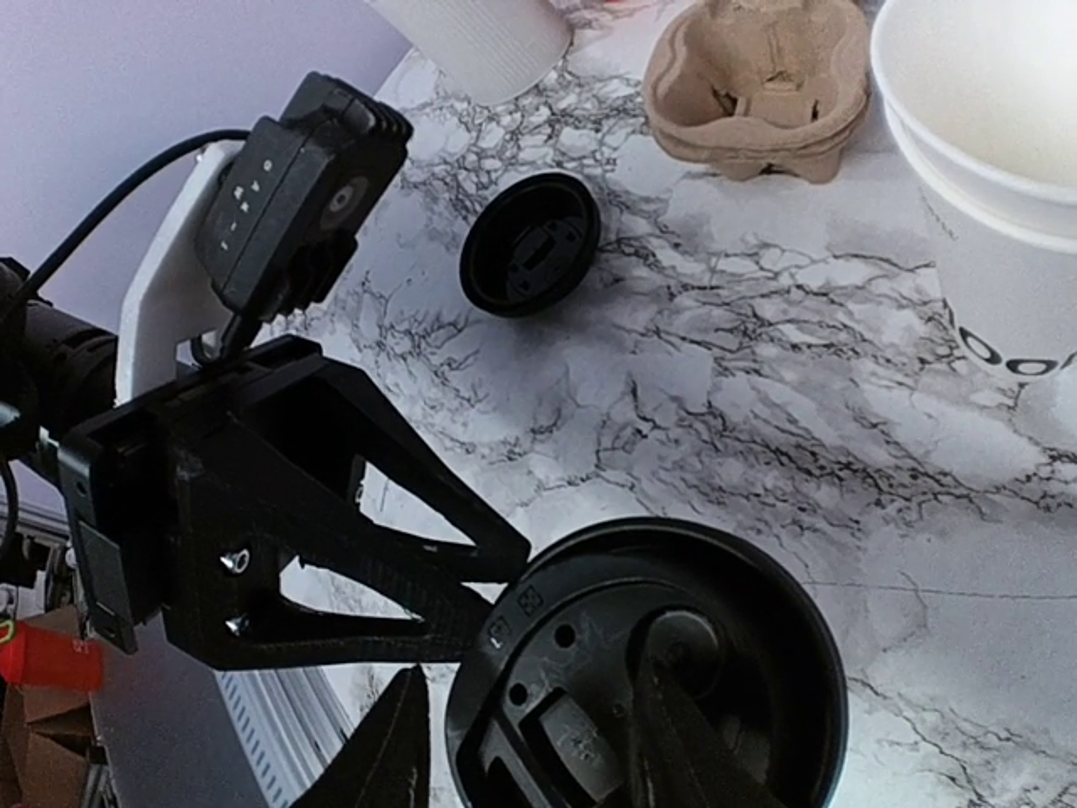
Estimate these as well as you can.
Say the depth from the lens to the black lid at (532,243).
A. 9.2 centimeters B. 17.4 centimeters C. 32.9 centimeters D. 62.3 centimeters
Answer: C
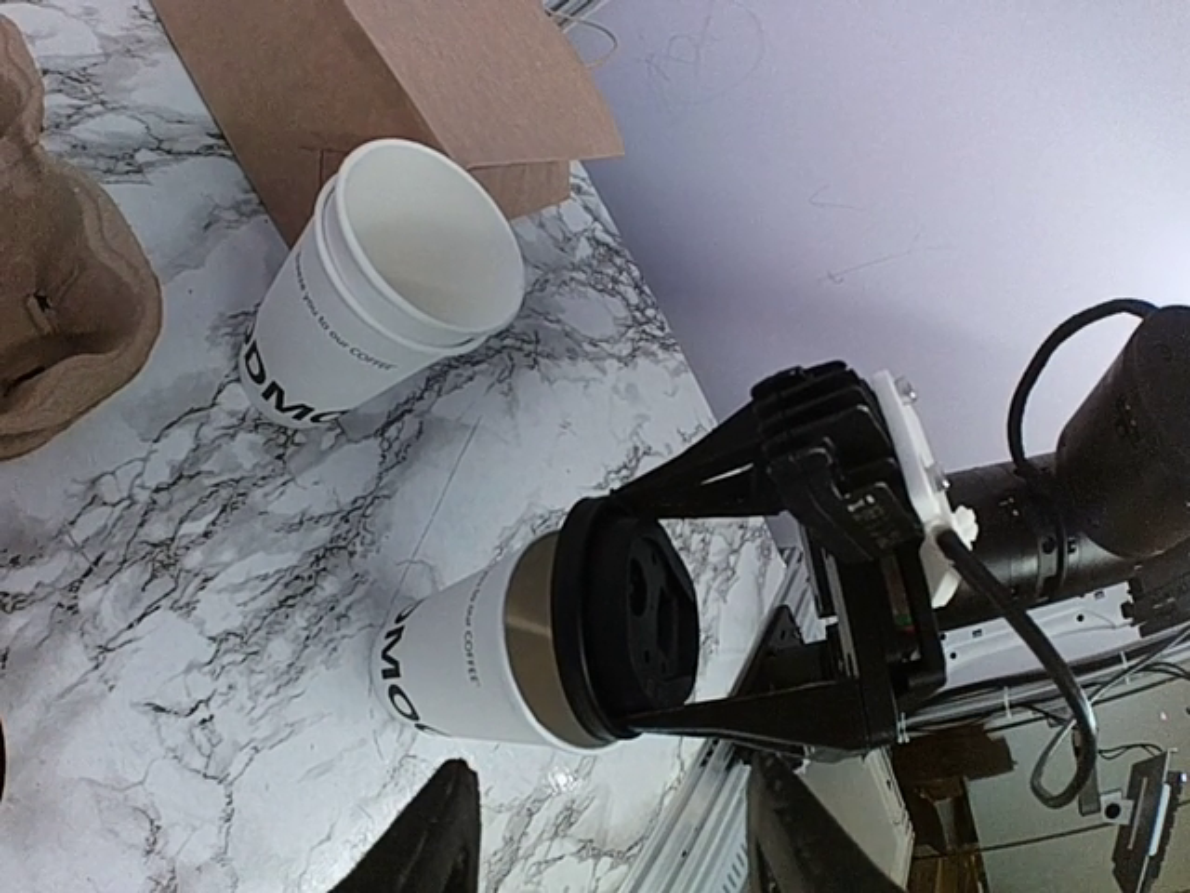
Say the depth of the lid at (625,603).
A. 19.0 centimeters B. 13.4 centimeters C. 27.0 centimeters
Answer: A
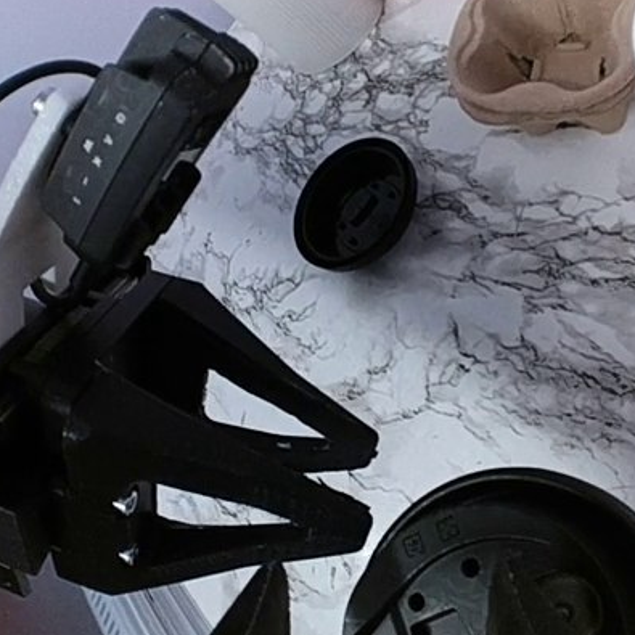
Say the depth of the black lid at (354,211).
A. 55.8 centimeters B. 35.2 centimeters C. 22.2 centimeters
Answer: B
